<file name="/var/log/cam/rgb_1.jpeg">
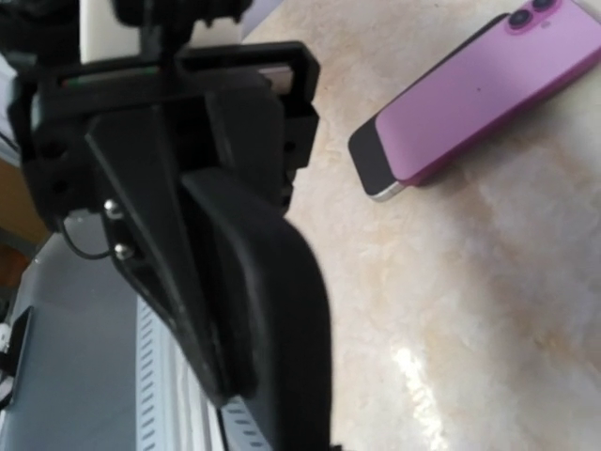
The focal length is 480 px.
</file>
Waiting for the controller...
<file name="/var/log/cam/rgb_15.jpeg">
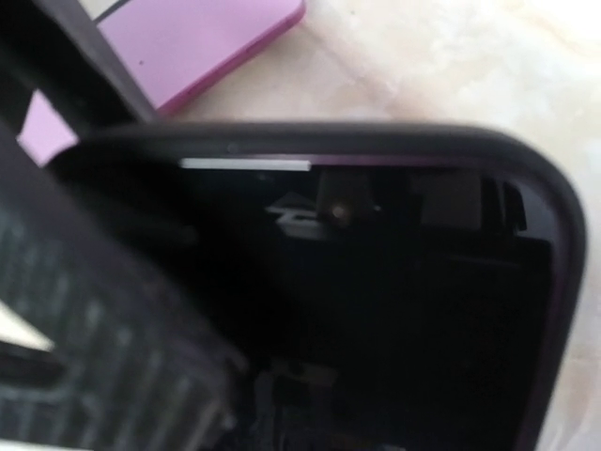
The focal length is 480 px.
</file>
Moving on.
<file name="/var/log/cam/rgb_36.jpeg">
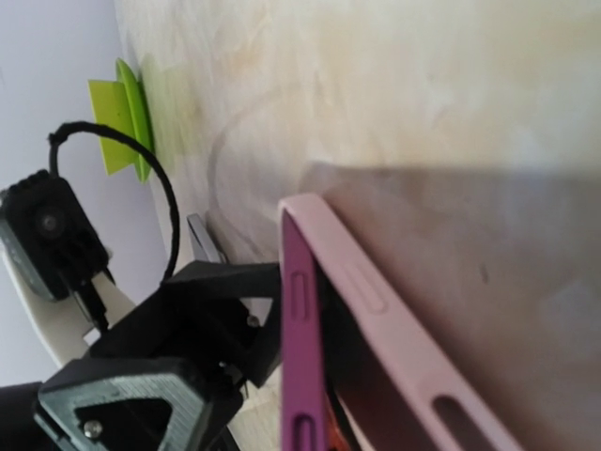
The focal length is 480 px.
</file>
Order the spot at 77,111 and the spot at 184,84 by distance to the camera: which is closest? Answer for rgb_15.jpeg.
the spot at 77,111
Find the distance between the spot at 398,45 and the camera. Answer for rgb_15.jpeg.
0.207 m
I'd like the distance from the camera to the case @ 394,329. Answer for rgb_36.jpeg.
0.092 m
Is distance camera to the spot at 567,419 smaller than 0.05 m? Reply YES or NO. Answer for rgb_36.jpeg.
NO
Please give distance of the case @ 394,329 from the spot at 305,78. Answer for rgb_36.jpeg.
0.080 m
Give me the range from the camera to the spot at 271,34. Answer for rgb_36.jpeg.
0.151 m
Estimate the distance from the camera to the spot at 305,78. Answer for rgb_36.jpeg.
0.137 m
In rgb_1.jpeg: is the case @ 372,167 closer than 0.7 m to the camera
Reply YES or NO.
YES
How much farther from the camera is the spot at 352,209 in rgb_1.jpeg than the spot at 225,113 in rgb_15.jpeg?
0.110 m
